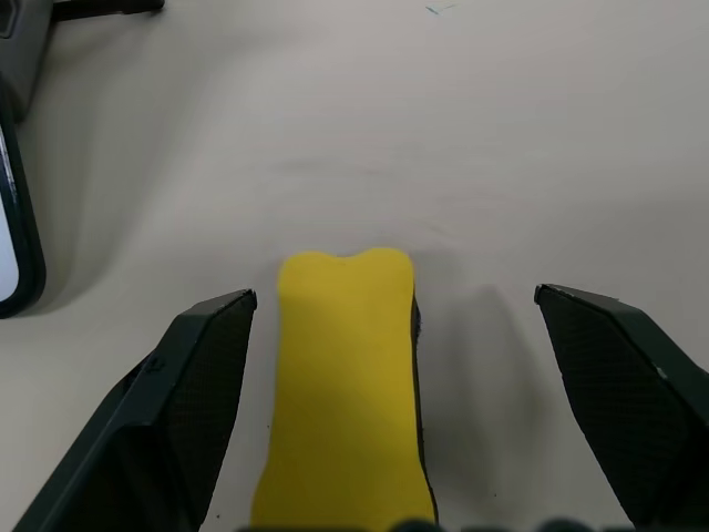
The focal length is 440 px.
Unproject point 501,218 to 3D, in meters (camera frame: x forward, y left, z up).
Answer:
(0.131, -0.046, 0.014)

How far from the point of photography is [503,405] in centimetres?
10.6

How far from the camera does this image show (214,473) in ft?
0.255

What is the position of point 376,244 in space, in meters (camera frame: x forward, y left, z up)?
(0.130, -0.008, 0.006)

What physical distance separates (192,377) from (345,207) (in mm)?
82

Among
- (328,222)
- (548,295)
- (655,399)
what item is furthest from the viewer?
(328,222)

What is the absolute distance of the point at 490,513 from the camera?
96 millimetres

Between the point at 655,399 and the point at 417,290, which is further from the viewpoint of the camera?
the point at 417,290

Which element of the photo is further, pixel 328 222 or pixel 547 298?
pixel 328 222

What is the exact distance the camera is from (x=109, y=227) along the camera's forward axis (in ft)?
0.451

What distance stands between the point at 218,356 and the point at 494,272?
0.261 feet

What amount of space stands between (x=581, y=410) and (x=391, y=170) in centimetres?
8.8

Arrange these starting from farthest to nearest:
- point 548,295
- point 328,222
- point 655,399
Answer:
point 328,222, point 548,295, point 655,399

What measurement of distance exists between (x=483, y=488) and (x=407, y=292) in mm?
48

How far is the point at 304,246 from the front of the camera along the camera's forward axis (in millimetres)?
132

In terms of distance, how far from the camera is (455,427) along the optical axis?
105 mm

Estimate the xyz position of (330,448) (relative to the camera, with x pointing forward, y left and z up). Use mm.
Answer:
(86, 4, -36)

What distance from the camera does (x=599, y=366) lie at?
0.078 m

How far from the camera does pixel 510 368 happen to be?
110 millimetres

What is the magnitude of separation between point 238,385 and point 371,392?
0.028 metres

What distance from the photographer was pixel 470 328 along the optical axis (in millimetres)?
116

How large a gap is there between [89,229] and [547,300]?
0.134m

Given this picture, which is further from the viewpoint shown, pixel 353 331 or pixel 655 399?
pixel 353 331
